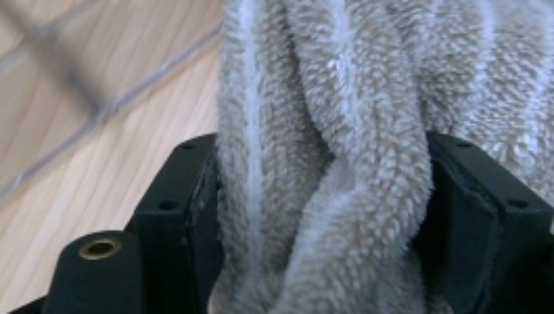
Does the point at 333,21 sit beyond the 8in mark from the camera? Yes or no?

No

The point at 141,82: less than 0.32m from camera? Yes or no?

Yes

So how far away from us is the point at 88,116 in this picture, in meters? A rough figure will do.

I'd say 0.14m.

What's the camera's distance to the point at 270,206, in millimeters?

It's 90mm away.

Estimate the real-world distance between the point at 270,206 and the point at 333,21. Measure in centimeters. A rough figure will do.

Just about 4cm.

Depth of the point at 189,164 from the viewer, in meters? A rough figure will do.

About 0.09m.

